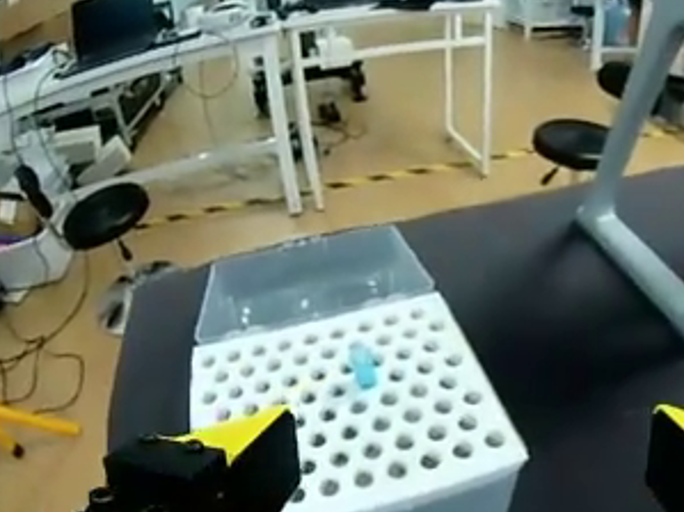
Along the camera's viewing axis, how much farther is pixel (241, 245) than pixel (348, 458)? 164.9 centimetres
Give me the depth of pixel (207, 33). 148.5 centimetres
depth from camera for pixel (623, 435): 21.9 centimetres
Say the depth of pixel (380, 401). 19.7 centimetres
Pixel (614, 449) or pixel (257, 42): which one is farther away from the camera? Pixel (257, 42)
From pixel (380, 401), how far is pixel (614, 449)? 13.3 centimetres
